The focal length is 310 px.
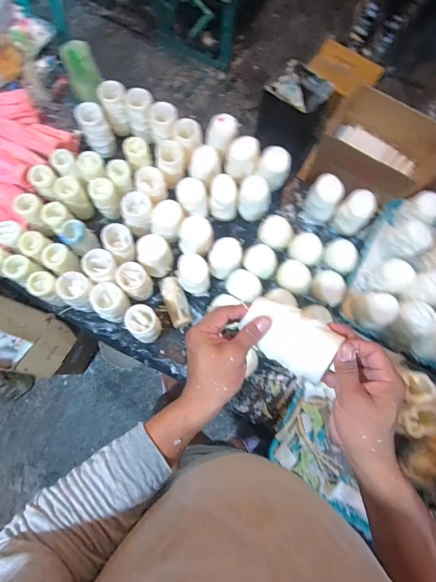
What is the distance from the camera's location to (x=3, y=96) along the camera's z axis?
2.442 ft

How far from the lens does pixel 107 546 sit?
31.7 centimetres

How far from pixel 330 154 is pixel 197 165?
2.091 feet

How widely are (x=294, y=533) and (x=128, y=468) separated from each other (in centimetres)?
17.0

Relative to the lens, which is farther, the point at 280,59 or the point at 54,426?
the point at 280,59

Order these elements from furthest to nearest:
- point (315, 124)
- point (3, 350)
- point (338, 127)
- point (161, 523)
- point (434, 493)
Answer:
point (315, 124), point (338, 127), point (3, 350), point (434, 493), point (161, 523)

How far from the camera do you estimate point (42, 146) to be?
73.8 cm

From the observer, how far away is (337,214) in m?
0.720

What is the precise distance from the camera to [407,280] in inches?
26.00

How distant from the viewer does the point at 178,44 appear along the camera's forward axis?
5.656ft

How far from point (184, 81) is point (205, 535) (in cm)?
208.8

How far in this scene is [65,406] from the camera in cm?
129.0

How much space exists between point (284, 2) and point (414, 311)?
1.889 metres

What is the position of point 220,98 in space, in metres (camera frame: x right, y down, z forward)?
(0.014, -1.071, 1.745)

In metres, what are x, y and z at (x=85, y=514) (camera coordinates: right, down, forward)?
(-0.129, 0.218, 0.307)

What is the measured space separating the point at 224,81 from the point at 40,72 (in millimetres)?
1203

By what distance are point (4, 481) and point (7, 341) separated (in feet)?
2.047

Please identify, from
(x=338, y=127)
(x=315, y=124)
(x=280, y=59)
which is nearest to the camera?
(x=338, y=127)

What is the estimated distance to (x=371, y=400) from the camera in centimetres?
32.3

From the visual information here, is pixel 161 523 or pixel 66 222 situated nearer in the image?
pixel 161 523

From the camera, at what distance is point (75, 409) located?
4.249 feet

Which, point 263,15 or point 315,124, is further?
point 263,15

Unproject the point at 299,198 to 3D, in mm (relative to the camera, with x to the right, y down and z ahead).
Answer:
(204, -233, 787)
